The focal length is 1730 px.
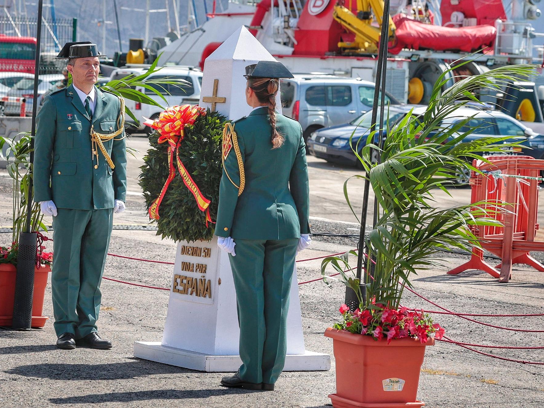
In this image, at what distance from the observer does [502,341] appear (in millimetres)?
13962

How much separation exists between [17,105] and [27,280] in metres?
43.2

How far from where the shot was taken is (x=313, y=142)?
41.7 m

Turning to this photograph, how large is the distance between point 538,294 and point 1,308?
22.9 ft

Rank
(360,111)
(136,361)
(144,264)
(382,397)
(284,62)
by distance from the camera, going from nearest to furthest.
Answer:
(382,397), (136,361), (144,264), (360,111), (284,62)

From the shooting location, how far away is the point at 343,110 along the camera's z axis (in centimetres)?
4621

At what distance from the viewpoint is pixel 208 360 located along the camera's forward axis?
10986mm

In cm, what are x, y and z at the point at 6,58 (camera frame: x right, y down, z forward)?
(-963, -531, 6306)

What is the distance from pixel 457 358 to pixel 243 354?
9.53 ft

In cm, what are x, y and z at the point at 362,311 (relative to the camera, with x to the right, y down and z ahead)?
(49, 58, 946)

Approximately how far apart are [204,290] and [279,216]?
1569 millimetres

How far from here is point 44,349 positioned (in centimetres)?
1152

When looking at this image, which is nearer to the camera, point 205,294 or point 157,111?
point 205,294

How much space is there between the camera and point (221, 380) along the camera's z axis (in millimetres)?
10415

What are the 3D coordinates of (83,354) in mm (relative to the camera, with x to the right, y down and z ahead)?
(-1240, 994, 11434)

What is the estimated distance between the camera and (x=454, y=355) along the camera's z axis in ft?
42.1

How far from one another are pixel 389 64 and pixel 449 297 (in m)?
40.2

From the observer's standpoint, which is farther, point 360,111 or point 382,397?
point 360,111

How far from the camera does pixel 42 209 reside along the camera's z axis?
1181cm

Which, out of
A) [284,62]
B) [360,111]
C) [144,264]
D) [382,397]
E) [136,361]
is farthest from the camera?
[284,62]

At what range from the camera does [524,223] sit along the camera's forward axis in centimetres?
2036

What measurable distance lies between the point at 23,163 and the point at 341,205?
17397 millimetres

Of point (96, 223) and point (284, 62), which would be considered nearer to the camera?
point (96, 223)
